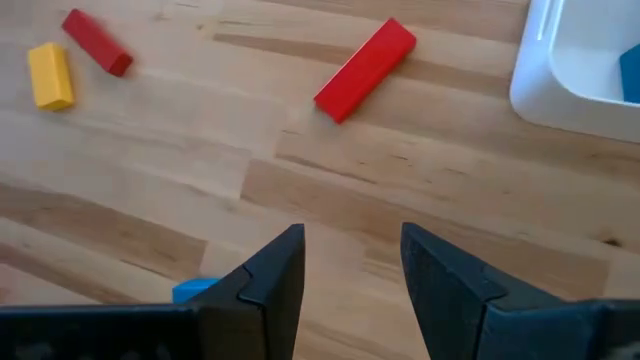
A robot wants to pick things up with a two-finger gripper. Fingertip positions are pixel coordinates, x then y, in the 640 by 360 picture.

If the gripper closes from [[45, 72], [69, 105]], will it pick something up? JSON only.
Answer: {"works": false, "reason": "finger_hits_object"}

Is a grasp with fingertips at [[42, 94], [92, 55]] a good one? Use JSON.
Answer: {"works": false, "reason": "blocked"}

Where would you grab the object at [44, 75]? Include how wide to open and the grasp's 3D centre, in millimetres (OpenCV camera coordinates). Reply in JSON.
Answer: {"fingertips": [[23, 79], [88, 75]], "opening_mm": 79, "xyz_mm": [-276, -106, 328]}

